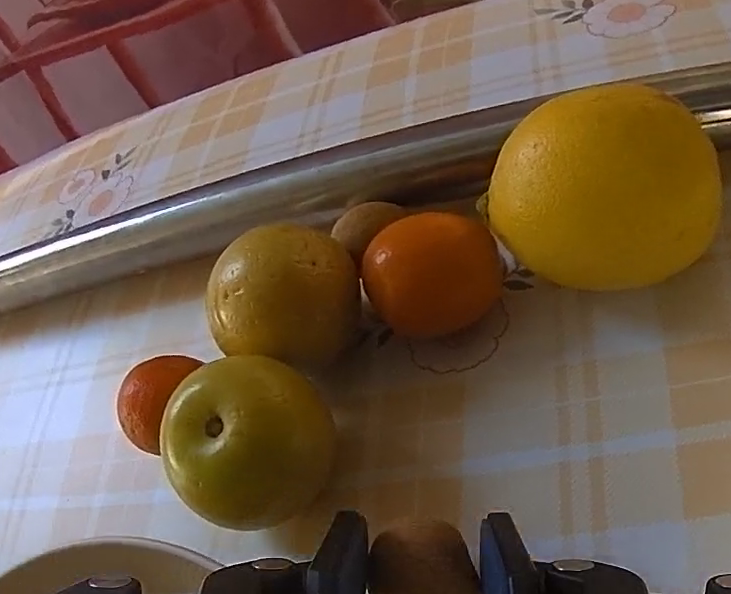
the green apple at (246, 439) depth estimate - 18.0cm
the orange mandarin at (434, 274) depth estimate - 20.4cm
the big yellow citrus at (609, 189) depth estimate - 17.1cm
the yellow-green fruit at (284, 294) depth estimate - 20.6cm
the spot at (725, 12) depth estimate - 26.1cm
